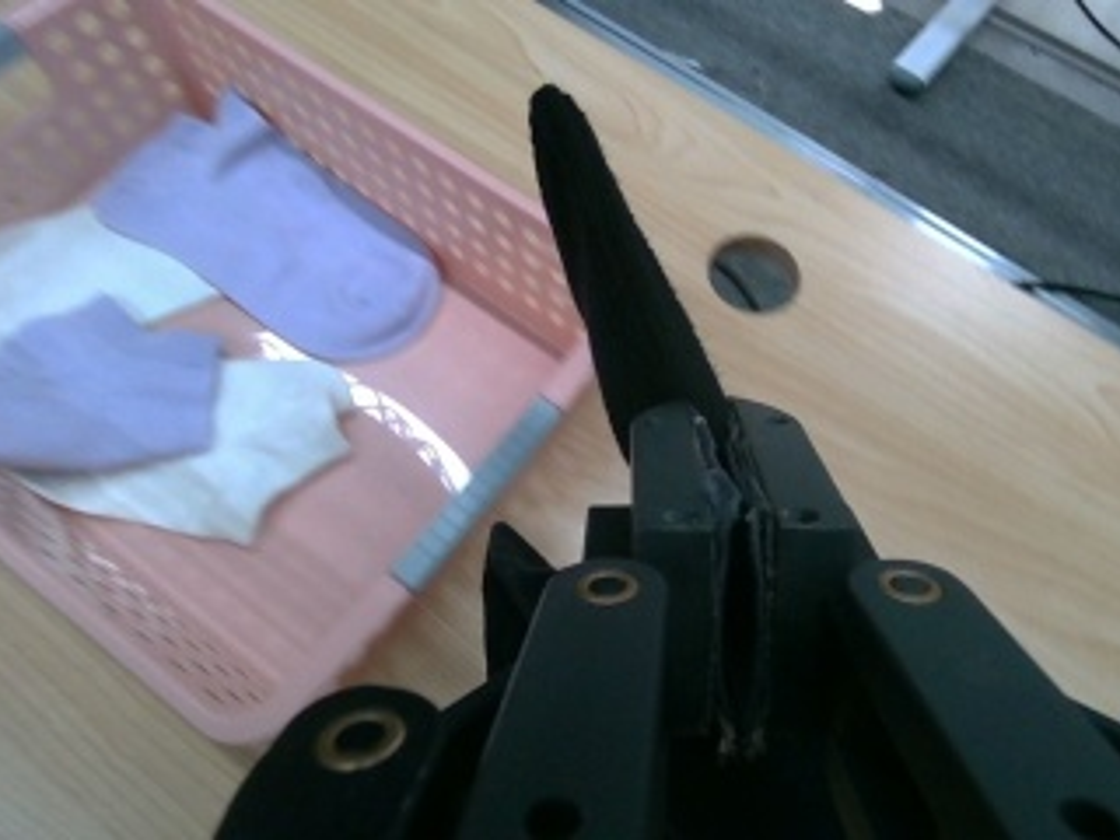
Which vertical line of a 3x3 composition grid lies closer to the pink basket at 239,624: right or left?
[a] left
[b] right
[a] left
If this photo were placed immediately to the right of another photo, would the pink basket at 239,624 be closer to the join than to this photo's outer edge?
[a] yes
[b] no
[a] yes
